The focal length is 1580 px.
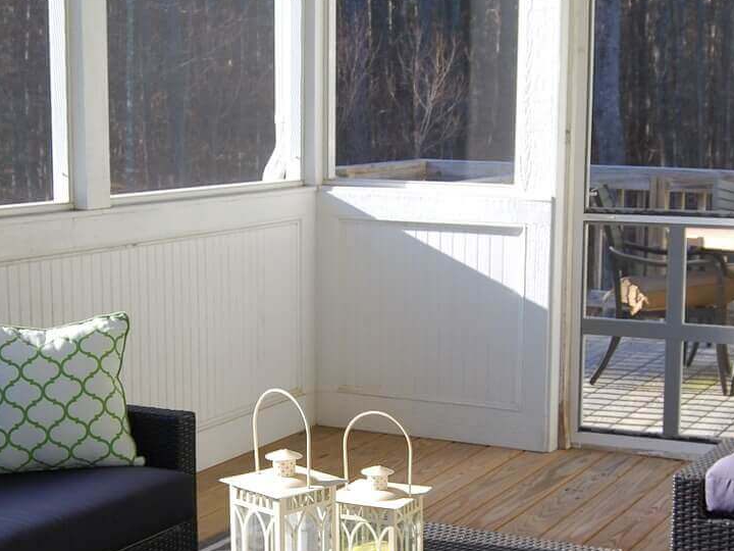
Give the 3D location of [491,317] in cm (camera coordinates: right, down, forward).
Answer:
(47, 16, 600)

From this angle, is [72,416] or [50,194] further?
[50,194]

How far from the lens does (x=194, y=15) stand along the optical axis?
5569 millimetres

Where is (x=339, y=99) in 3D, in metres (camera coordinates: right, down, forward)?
(-0.11, -0.69, 6.24)

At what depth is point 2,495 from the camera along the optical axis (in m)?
3.51

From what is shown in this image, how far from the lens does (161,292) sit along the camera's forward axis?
534 cm

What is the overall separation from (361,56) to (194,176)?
3.11 ft

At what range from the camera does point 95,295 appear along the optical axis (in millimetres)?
4993

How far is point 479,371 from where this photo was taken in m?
6.05

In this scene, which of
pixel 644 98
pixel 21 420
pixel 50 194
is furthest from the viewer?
pixel 644 98

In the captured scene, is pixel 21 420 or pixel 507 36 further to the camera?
pixel 507 36

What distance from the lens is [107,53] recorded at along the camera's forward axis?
16.6 feet

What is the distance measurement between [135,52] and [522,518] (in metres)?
1.98

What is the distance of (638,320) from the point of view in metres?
5.90

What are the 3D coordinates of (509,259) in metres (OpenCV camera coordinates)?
(0.53, -0.06, 5.94)

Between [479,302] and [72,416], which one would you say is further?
[479,302]

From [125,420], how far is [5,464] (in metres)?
0.31

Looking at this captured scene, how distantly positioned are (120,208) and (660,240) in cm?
199

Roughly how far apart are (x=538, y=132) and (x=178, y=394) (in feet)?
5.37

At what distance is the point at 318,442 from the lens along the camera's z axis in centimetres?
605

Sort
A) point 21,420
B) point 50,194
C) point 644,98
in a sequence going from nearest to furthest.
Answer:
point 21,420 → point 50,194 → point 644,98

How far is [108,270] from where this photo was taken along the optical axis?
16.6 ft

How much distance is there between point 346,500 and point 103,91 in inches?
102
